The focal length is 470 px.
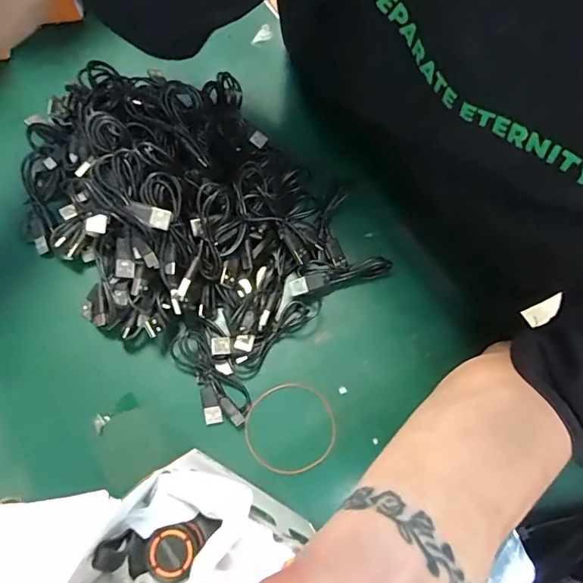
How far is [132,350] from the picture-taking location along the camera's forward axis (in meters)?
0.357

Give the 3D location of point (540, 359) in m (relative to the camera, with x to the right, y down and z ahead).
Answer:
(0.146, 0.040, 0.275)

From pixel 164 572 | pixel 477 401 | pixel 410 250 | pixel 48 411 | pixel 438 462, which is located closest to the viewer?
pixel 438 462

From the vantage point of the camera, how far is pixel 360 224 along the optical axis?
398 mm

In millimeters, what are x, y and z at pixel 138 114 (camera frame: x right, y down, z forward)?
(-109, -125, 335)

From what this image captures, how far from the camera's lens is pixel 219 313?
0.368 metres

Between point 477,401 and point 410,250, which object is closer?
point 477,401

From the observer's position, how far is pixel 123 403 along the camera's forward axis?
347 mm

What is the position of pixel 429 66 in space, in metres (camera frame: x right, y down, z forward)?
(0.070, -0.114, 0.240)

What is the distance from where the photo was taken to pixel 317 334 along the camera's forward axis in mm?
372

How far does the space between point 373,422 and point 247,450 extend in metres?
0.097

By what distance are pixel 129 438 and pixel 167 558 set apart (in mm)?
126

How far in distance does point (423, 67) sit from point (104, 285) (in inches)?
10.15

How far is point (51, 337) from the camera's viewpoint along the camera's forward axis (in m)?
0.364

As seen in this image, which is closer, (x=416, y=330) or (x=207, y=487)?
(x=207, y=487)

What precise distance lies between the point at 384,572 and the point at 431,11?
0.246 metres

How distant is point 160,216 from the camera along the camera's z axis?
304mm

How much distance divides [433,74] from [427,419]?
17.4 centimetres

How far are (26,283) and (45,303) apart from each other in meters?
0.023

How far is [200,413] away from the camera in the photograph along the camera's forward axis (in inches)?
13.65

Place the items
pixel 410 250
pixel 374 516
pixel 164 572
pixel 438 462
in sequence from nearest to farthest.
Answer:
pixel 374 516
pixel 438 462
pixel 164 572
pixel 410 250

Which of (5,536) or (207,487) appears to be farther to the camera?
(5,536)

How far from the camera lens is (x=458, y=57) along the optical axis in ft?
0.802
